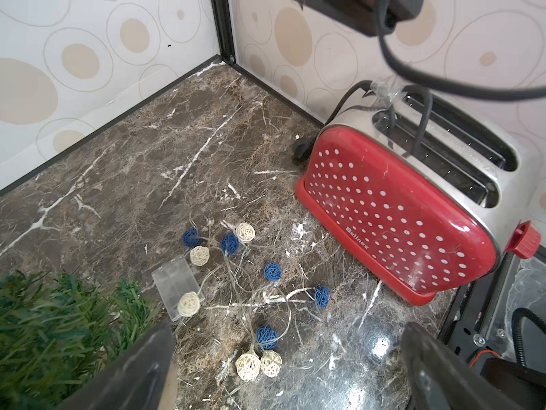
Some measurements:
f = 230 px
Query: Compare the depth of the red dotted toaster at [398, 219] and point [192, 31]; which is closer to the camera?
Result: red dotted toaster at [398, 219]
